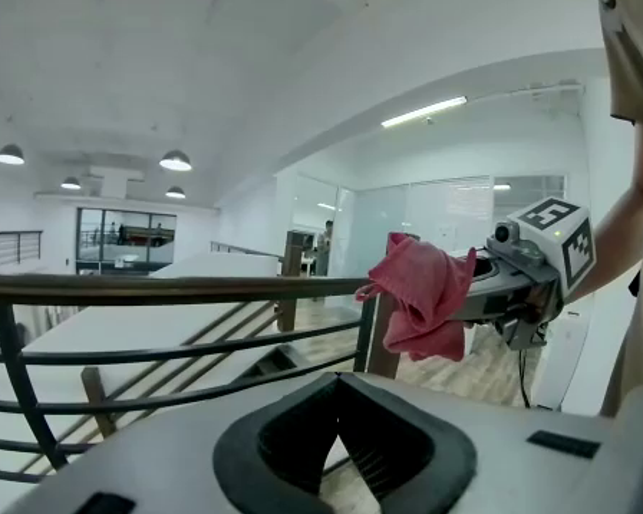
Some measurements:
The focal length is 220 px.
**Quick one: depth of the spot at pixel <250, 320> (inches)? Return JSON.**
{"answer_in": 88.6}

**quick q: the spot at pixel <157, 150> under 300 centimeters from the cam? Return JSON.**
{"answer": false}

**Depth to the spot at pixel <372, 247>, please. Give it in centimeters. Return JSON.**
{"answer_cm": 396.5}

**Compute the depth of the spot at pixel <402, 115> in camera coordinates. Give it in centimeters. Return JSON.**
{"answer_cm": 143.3}

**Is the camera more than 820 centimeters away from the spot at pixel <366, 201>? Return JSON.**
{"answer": false}

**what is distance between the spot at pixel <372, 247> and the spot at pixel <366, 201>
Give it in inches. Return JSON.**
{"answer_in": 36.5}

